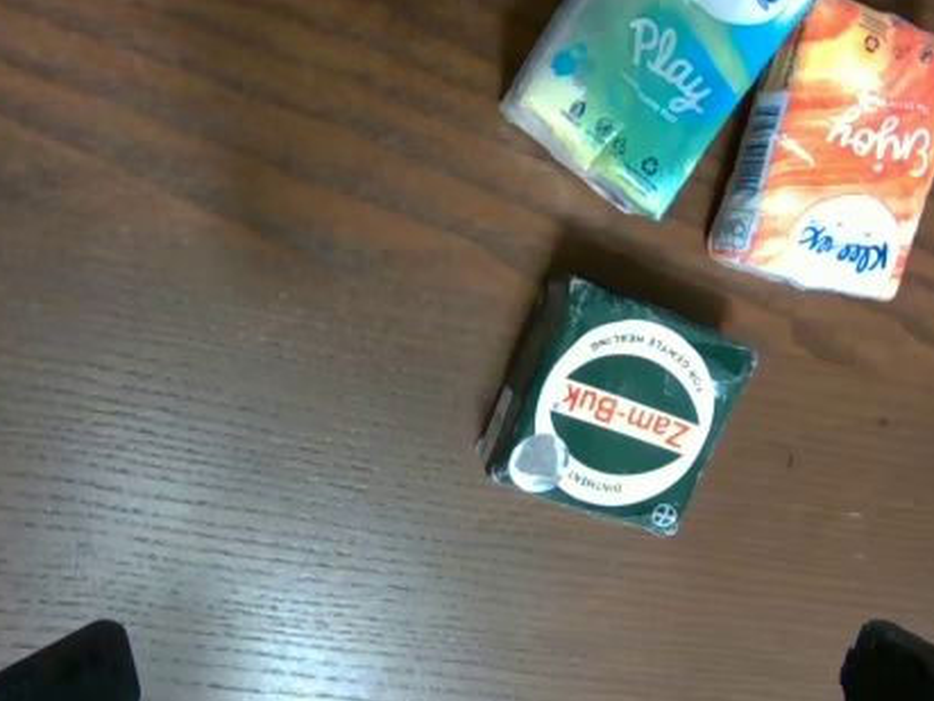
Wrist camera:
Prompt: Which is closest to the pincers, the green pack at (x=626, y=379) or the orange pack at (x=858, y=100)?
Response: The green pack

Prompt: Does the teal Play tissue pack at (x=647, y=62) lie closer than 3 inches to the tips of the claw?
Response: No

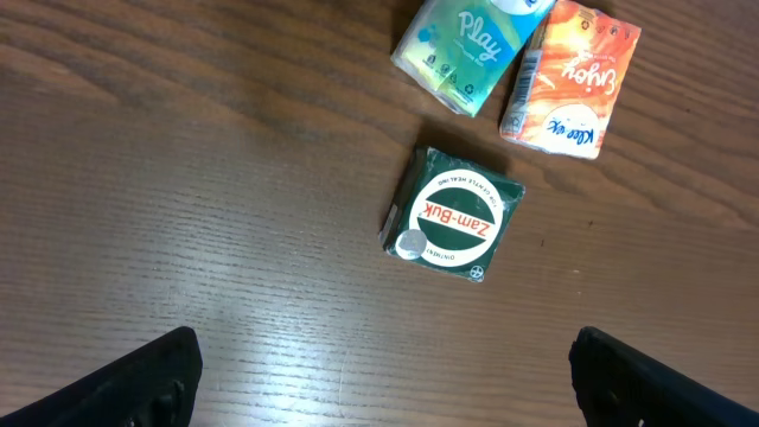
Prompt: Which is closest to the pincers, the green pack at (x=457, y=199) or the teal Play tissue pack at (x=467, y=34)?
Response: The green pack

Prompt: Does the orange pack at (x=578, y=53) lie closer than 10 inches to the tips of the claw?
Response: Yes

